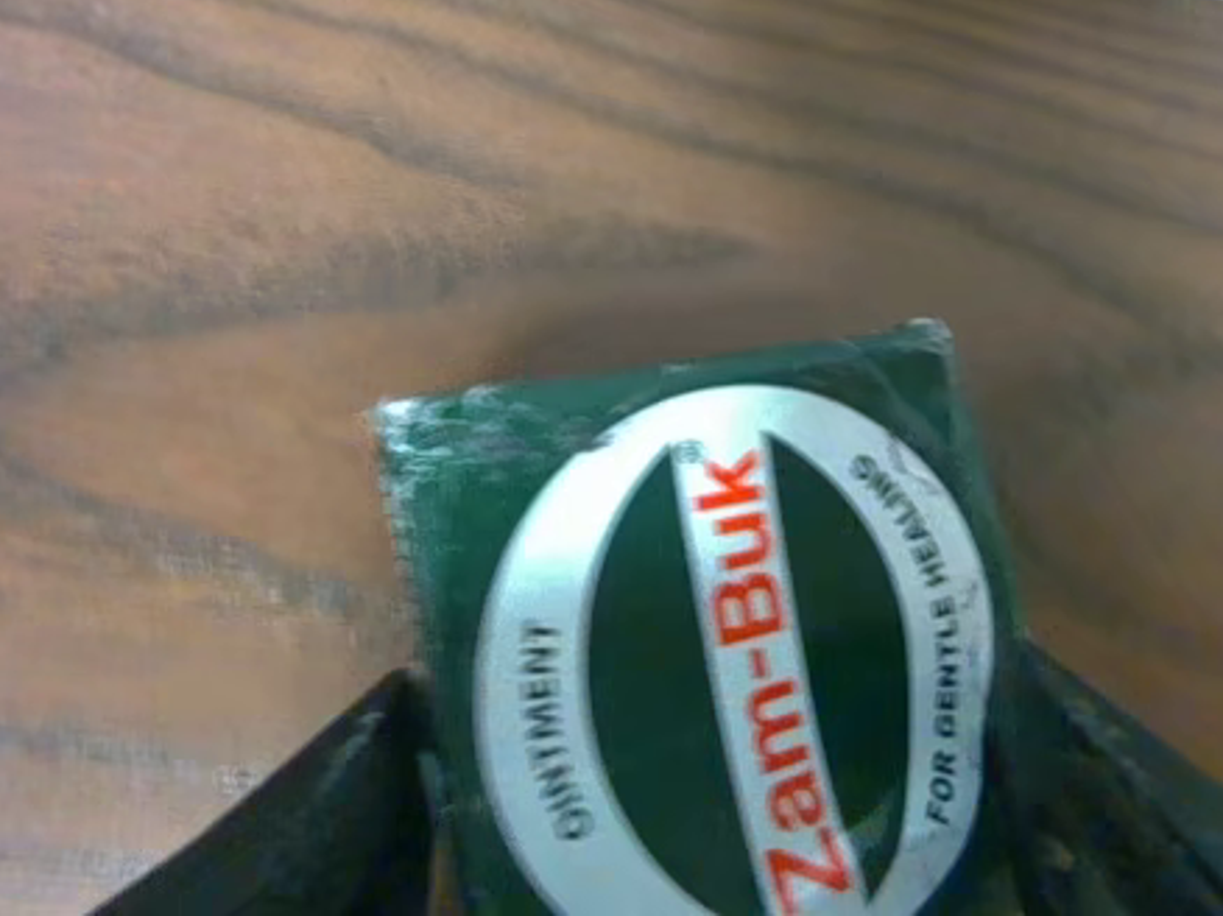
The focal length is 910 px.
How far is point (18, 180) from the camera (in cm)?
11.9
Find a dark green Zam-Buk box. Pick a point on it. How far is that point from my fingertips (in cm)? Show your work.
Where the fingertips would meet: pixel (693, 742), depth ≈ 9.5 cm
Dark green Zam-Buk box: pixel (699, 534), depth ≈ 8.2 cm
Ahead = object depth − fingertip depth = 8.2 − 9.5 = -1.3 cm
Right of the fingertips ≈ 0.1 cm
Down from the fingertips ≈ -2.4 cm
Total distance = √(ahead² + right² + down²) = √((-1.3)² + 0.1² + (-2.4)²) = 2.7 cm
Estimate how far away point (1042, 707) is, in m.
0.081
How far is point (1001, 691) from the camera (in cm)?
8.6
